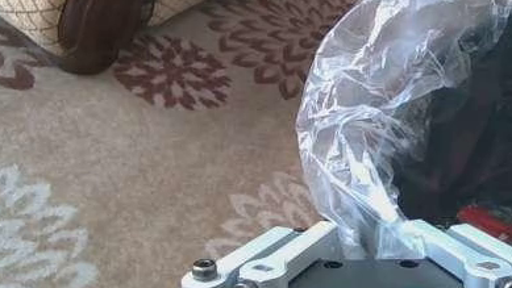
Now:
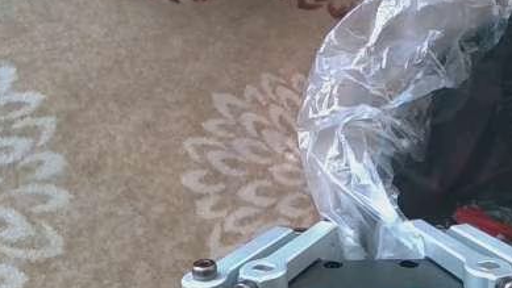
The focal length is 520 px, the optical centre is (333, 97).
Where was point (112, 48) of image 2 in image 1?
[136, 158]
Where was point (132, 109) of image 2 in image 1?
[156, 216]
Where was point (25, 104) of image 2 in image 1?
[59, 218]
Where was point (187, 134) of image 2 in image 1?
[208, 237]
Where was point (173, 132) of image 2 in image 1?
[195, 235]
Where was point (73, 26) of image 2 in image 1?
[99, 140]
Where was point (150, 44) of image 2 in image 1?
[170, 151]
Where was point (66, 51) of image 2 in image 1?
[94, 165]
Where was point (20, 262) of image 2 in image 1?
out of view
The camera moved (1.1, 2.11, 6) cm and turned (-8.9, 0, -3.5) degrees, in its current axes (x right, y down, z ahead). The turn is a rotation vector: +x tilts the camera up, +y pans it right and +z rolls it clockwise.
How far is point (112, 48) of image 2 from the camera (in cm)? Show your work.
Match in image 1: (136, 158)
Lens distortion: small
Corrected for the turn = (136, 158) rotated by (8.9, 0, 3.5) degrees = (136, 65)
Parallax in x = 136 - 112 = 24 px
Pixels from centre = 136 - 333 = -197 px
Depth = (focal length * move right - pixels from centre * move ahead) / parallax = (520 * 1.1 - (-197) * 6) / 24 = (572 - (-1182)) / 24 = 1754 / 24 = 73.1 cm
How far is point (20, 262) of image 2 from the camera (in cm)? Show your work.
Match in image 1: out of view, so can't triangulate
Depth by eye ~ 50.2 cm
